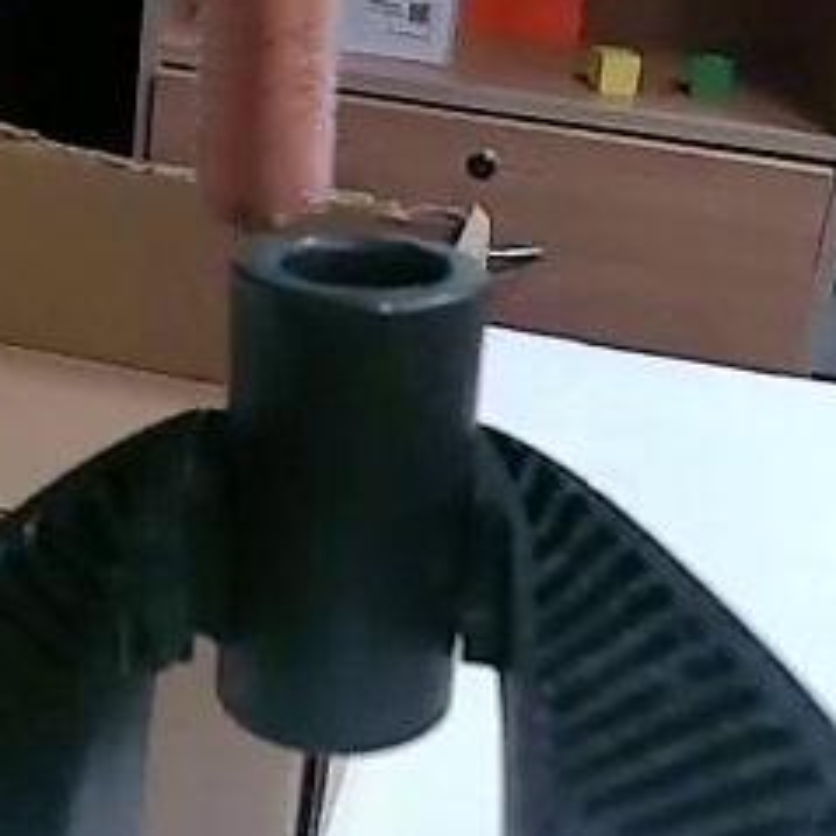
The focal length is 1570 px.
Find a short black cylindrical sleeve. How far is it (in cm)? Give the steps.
Pixel: (355, 452)
Opposite edges: (332, 754), (370, 220)
Span in pixels = sqrt((370 - 332)^2 + (754 - 220)^2) = 535 px
Actual span ≈ 4.2 cm
Depth = focal length * actual span / span in pixels = 1570 * 4.2 / 535 = 12.3 cm
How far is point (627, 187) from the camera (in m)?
1.159
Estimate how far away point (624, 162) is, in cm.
115.3
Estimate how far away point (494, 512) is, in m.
0.120
